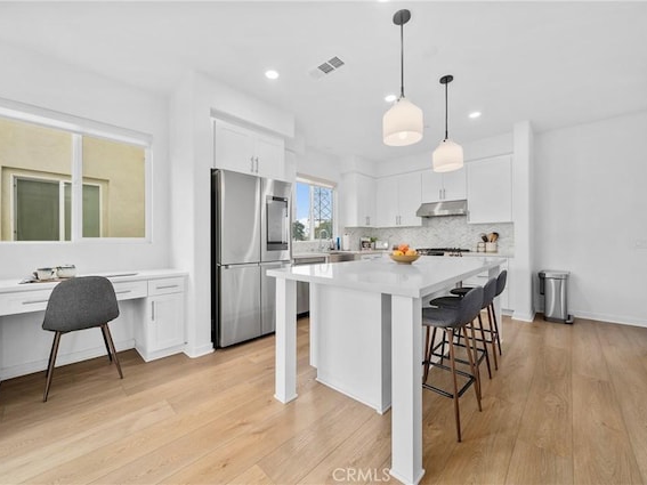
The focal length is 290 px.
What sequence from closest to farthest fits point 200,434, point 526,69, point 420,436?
point 420,436 < point 200,434 < point 526,69

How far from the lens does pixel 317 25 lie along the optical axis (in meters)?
2.20

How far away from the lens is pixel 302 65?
2.71 meters

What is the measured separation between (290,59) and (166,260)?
2.53 meters

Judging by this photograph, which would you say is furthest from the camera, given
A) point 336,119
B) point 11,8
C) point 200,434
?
point 336,119

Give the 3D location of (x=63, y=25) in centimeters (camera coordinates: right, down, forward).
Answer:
(-204, -169, 218)

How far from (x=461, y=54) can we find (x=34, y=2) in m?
3.34

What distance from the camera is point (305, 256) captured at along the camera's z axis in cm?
417

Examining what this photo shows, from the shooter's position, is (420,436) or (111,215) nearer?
(420,436)

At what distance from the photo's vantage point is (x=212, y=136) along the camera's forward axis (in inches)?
120

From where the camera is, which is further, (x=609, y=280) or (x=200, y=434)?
(x=609, y=280)

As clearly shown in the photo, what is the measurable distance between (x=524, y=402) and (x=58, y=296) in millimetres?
3429

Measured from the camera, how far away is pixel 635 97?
133 inches

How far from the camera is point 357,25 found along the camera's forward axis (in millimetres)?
2195

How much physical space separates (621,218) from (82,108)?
6.53 m

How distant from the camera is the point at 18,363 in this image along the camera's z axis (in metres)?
2.36

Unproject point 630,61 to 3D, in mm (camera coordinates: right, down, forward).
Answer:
(2817, -1669, 2692)

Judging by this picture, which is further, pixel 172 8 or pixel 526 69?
pixel 526 69

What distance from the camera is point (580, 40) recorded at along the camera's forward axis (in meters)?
2.40

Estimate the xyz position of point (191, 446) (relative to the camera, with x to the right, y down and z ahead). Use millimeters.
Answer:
(-742, 1141, 1574)

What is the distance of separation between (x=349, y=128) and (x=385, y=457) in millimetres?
3978

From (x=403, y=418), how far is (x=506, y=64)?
316 cm

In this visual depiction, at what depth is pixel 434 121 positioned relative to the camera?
4047mm
